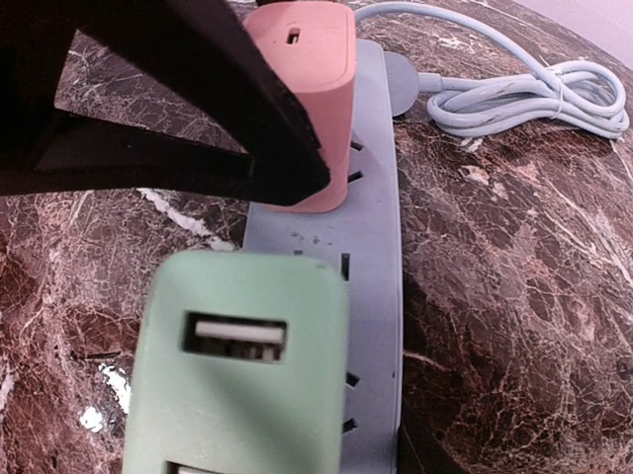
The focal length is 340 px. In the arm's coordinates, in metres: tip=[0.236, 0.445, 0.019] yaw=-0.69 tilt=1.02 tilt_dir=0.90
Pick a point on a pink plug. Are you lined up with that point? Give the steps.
Pink plug: at (307, 39)
Where the gripper would land if lowered vertically: (308, 409)
Offset right in the picture ~ 0.003 m
Offset up in the picture ~ 0.064 m
Picture right, in the arm's axes = (cos(yaw), sin(yaw)) = (cos(-0.69), sin(-0.69)) = (0.771, -0.637)
Picture up, in the arm's axes = (-sin(yaw), cos(yaw)) = (0.637, 0.771)
Move = offset right * picture right + offset up * picture up = 0.003 * (0.771, -0.637) + 0.064 * (0.637, 0.771) = (0.043, 0.047) m
Goal = tip + move = (0.236, 0.445) + (0.043, 0.047) = (0.279, 0.492) m
Distance to move = sqrt(0.043**2 + 0.047**2) = 0.064 m
Lined up (within 0.02 m)? 0.064 >= 0.02, so no
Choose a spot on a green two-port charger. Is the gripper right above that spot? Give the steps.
Green two-port charger: at (238, 379)
Where the gripper would land if lowered vertically: (308, 409)
Offset right in the picture ~ -0.009 m
Offset up in the picture ~ 0.002 m
Picture right, in the arm's axes = (cos(yaw), sin(yaw)) = (cos(-0.69), sin(-0.69)) = (0.771, -0.637)
Picture up, in the arm's axes = (-sin(yaw), cos(yaw)) = (0.637, 0.771)
Move = offset right * picture right + offset up * picture up = -0.009 * (0.771, -0.637) + 0.002 * (0.637, 0.771) = (-0.006, 0.007) m
Goal = tip + move = (0.236, 0.445) + (-0.006, 0.007) = (0.230, 0.452) m
Distance to move = sqrt((-0.006)**2 + 0.007**2) = 0.009 m
Lined up (within 0.02 m)? 0.009 < 0.02, so yes
